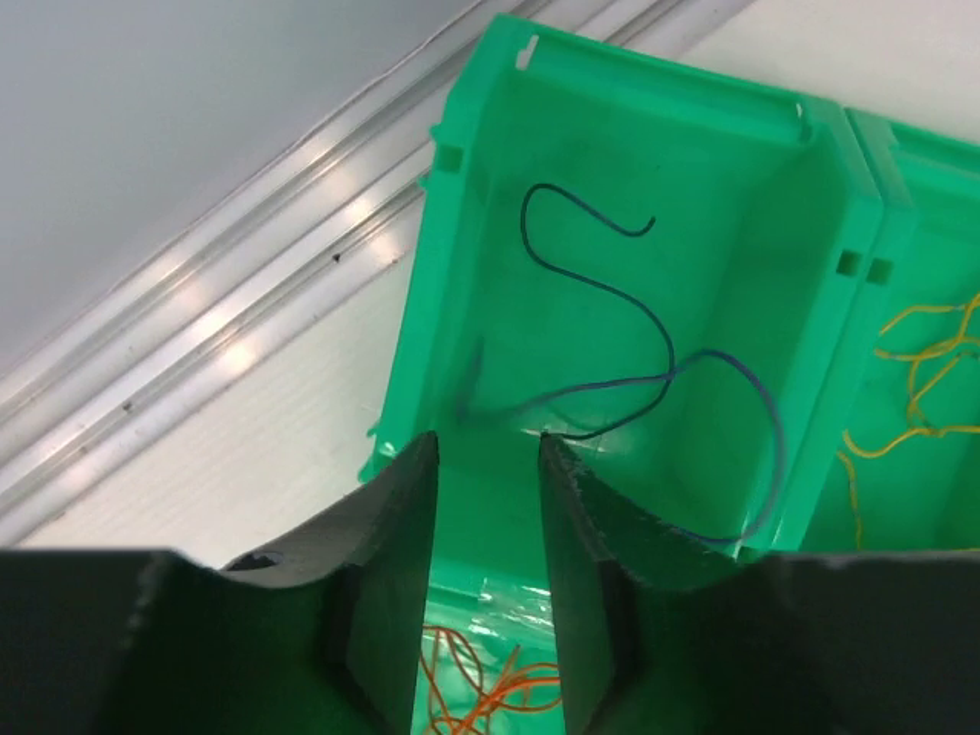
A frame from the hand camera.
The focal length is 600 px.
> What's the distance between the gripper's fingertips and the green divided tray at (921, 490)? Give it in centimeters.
20.8
